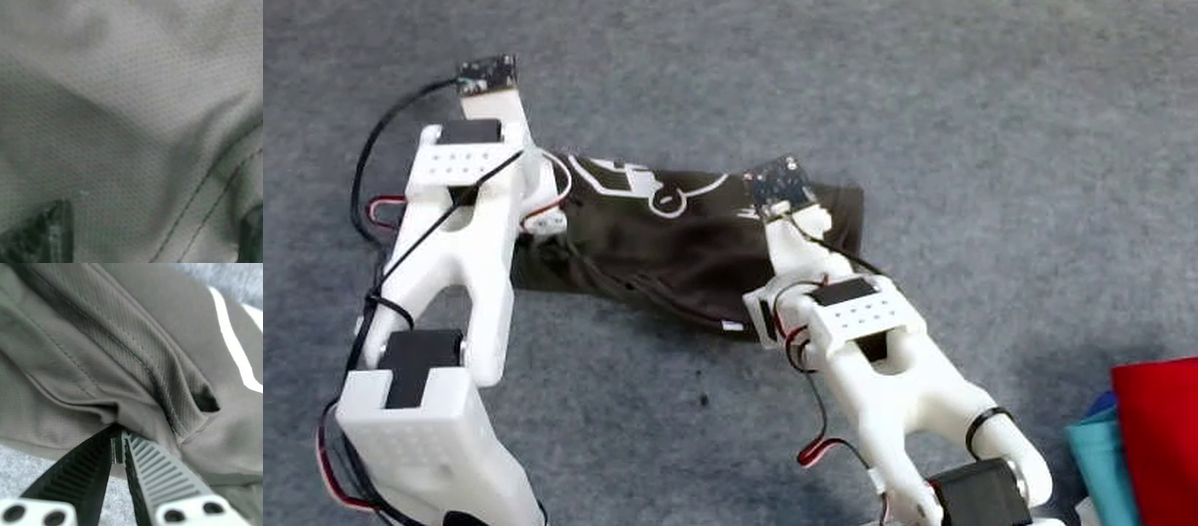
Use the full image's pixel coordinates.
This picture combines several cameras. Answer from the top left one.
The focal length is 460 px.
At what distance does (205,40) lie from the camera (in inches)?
5.40

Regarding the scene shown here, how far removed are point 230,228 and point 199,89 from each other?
4.3cm

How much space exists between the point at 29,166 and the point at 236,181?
6.2 cm

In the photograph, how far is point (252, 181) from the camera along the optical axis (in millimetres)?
137

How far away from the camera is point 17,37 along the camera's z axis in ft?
0.439

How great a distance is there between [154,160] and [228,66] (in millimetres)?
35

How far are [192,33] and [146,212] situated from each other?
0.055m

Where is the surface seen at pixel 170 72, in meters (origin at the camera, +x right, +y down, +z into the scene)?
(0.011, -0.017, 0.134)

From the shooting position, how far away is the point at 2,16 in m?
0.135

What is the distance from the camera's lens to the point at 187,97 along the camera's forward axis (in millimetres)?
135

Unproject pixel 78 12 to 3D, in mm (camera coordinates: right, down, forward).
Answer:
(-15, -34, 133)

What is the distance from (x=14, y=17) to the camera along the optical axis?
135 millimetres

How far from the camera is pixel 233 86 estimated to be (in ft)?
0.453

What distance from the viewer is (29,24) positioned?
0.134 m
